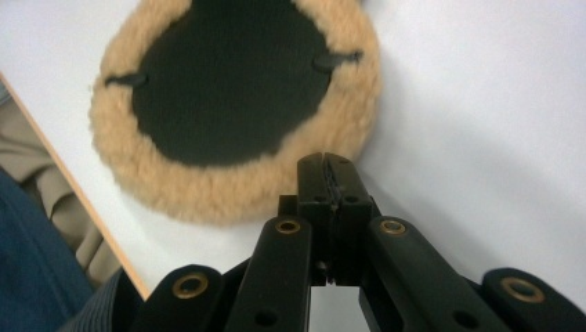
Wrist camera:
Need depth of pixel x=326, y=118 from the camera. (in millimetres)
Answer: 117
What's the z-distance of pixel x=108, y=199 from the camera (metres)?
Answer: 0.147
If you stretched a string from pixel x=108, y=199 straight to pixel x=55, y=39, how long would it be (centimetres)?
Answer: 12.1
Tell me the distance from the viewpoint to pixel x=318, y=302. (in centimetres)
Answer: 11.5
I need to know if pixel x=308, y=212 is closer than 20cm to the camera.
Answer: yes
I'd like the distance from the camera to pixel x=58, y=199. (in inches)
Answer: 8.6
